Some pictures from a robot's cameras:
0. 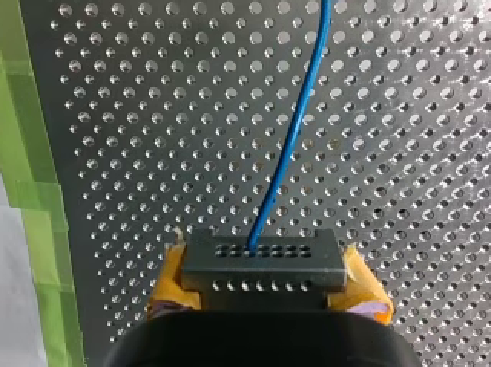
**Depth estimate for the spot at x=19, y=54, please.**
36.4 cm

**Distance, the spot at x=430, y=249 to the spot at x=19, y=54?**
36.8 cm

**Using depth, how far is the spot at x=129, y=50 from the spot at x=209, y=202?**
13.6 cm

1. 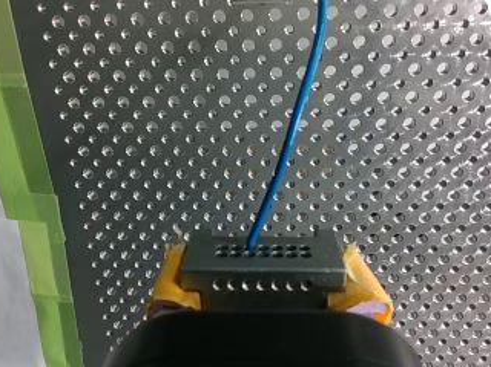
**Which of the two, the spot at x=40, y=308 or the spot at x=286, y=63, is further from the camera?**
the spot at x=40, y=308

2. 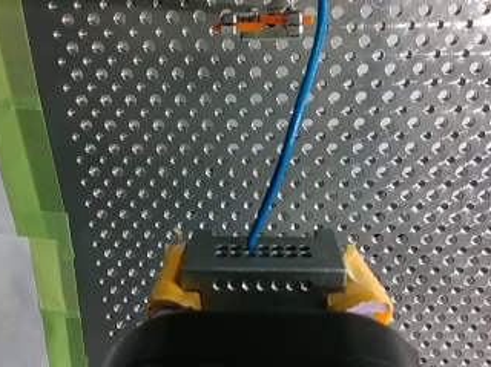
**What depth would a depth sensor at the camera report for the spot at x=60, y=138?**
38.9 cm

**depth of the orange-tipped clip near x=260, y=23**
18.9 cm

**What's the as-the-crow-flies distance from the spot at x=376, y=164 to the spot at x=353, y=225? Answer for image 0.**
5.8 cm

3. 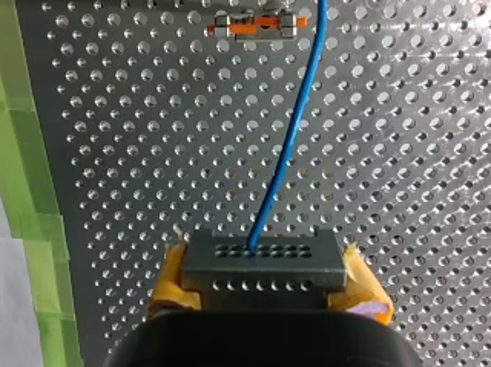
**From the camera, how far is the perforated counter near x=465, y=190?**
36.7 cm

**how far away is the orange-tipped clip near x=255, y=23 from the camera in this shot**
18.7 cm

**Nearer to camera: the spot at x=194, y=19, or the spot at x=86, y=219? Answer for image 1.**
the spot at x=194, y=19

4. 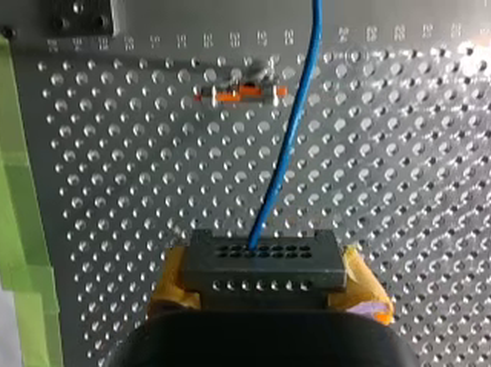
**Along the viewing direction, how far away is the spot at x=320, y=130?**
36.1 cm

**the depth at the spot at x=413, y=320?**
40.1 cm

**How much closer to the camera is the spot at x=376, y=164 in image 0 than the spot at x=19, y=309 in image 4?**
6.5 cm

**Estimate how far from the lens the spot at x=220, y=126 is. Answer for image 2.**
37.0 cm

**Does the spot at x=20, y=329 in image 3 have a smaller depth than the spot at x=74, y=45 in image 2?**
no

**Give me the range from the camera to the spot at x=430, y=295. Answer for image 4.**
39.3 cm

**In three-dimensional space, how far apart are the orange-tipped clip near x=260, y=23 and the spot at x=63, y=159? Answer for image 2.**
26.6 cm

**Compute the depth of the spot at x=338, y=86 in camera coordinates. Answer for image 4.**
35.0 cm

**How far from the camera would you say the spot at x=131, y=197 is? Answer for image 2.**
40.2 cm

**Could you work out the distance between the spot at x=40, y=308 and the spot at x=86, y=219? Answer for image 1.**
11.8 cm

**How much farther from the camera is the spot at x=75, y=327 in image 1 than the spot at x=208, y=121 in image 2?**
8.8 cm

